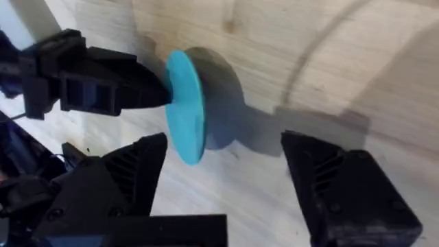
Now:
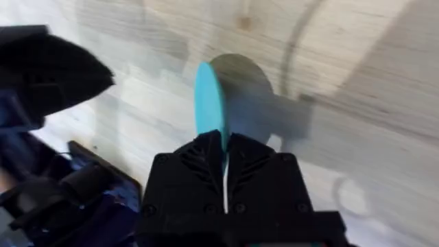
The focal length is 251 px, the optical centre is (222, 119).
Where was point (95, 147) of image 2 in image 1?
[88, 150]
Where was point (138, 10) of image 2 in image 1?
[133, 14]
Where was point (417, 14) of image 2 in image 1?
[387, 18]
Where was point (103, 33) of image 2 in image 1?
[100, 36]
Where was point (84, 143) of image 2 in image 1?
[78, 145]
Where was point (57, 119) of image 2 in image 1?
[54, 120]
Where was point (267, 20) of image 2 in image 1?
[250, 24]
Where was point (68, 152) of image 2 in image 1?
[62, 154]
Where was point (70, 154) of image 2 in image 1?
[64, 155]
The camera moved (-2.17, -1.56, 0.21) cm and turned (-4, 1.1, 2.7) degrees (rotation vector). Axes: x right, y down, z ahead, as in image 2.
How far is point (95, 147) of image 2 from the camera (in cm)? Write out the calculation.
Match in image 1: (88, 150)
Lens distortion: small
Without the rotation = (88, 150) rotated by (4, -1.1, -2.7) degrees = (84, 139)
Shift in x = 84 - 95 = -11 px
Pixels from centre = 84 - 222 = -138 px
Depth = (focal length * move right - pixels from centre * move ahead) / shift = (251 * (-2.17) - (-138) * 0.21) / (-11) = (-544.67 - (-28.98)) / (-11) = -515.69 / (-11) = 46.9 cm
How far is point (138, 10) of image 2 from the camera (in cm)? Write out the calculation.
Match in image 1: (133, 14)
Lens distortion: small
Without the rotation = (133, 14) rotated by (4, -1.1, -2.7) degrees = (119, -3)
Shift in x = 119 - 138 = -19 px
Pixels from centre = 119 - 222 = -103 px
Depth = (focal length * move right - pixels from centre * move ahead) / shift = (251 * (-2.17) - (-103) * 0.21) / (-19) = (-544.67 - (-21.63)) / (-19) = -523.04 / (-19) = 27.5 cm
